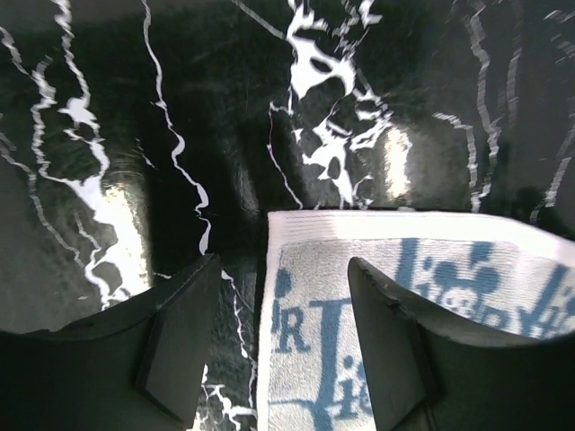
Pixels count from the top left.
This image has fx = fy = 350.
**So how far away from us is the point at 419,123 in this picture?**
159 mm.

**Point to a pale blue-white towel.**
429,276

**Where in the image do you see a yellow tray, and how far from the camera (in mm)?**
Not in this picture.

